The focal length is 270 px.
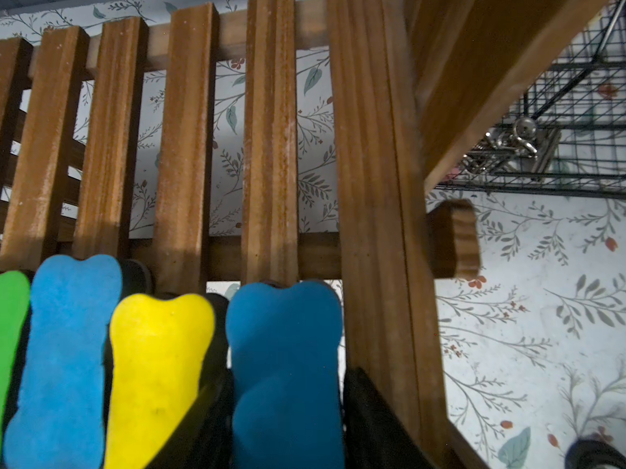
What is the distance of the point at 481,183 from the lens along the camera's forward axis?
0.863 ft

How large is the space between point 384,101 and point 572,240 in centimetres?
23.9

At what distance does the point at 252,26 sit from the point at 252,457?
0.17 m

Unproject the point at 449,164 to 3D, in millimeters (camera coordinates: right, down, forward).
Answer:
(47, -23, 98)

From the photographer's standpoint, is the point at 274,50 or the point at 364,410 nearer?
the point at 364,410

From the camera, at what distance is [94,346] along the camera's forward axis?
0.301ft

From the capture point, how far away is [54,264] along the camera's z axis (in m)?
0.10

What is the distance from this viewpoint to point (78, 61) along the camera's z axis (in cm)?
14.0

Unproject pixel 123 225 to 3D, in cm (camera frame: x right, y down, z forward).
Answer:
(-9.0, -0.4, 12.1)

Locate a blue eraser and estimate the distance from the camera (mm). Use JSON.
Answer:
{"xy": [286, 325], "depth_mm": 88}

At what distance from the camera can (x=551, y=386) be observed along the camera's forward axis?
0.23 metres

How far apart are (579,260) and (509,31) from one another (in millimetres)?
270

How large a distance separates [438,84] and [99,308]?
0.464 ft

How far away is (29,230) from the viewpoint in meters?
0.12

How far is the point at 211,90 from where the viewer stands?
13.0cm

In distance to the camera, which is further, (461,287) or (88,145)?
(461,287)

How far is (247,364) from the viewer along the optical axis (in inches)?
3.35
